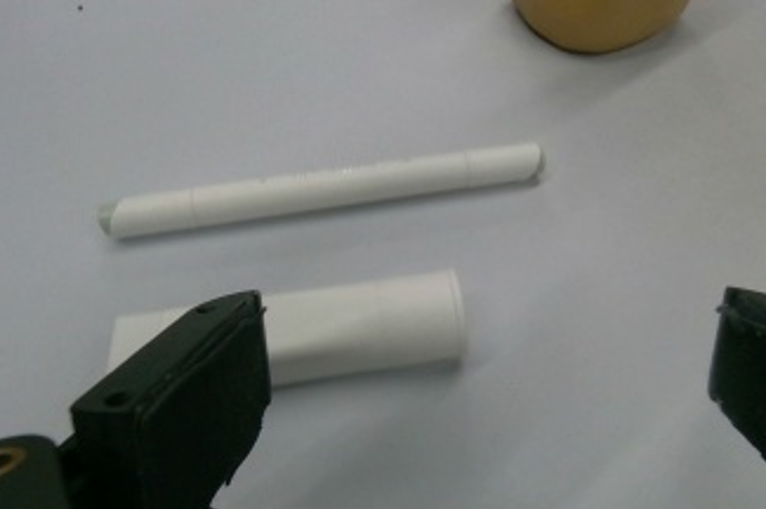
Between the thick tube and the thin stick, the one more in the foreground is the thick tube.
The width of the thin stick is 1.2 centimeters.
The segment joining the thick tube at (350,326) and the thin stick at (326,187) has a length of 6.0 centimeters.
